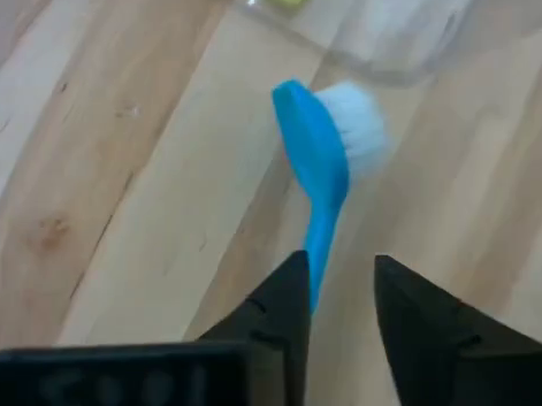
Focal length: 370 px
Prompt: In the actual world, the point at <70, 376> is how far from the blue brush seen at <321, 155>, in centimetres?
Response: Approx. 10.6 centimetres

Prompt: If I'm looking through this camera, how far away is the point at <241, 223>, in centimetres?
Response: Approx. 16.3 centimetres

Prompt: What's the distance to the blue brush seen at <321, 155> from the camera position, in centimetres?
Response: Approx. 13.1 centimetres

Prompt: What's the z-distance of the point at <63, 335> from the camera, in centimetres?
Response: Approx. 16.2 centimetres

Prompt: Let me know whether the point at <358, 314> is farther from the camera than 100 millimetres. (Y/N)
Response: Y

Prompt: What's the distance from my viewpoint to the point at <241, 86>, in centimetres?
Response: Approx. 16.1 centimetres

